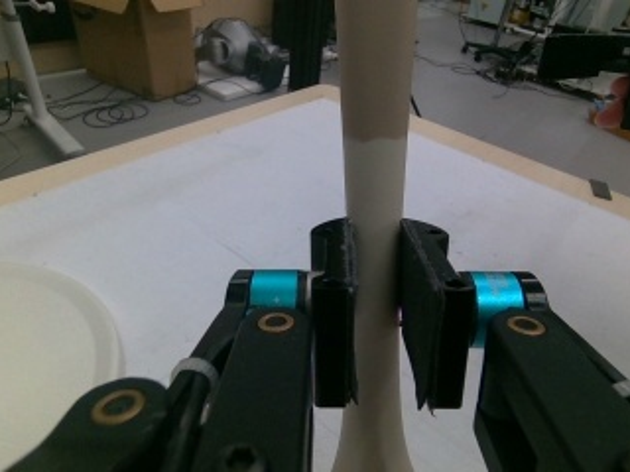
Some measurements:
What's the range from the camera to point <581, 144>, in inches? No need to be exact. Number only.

91

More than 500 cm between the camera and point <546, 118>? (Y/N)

N

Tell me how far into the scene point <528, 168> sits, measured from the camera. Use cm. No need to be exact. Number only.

53

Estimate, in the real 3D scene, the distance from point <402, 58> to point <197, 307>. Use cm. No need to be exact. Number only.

25

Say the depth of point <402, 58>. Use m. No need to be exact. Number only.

0.08

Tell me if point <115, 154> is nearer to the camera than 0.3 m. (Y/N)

N

